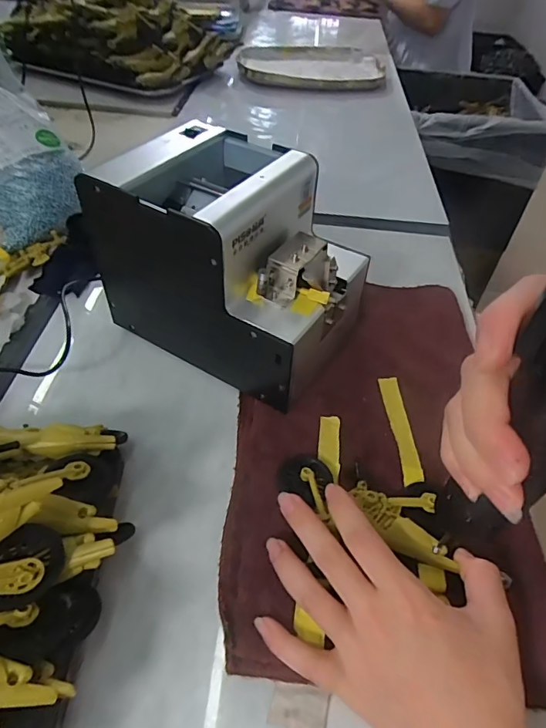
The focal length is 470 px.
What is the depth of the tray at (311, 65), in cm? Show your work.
Opposite edges: (236, 65), (385, 69)
Physical size ≈ 29.6 cm
Size in pixels = √((385 − 236)² + (69 − 65)²) = 149 px
Depth = focal length × physical size ÷ size in pixels = 470 × 29.6 ÷ 149 = 93.4 cm
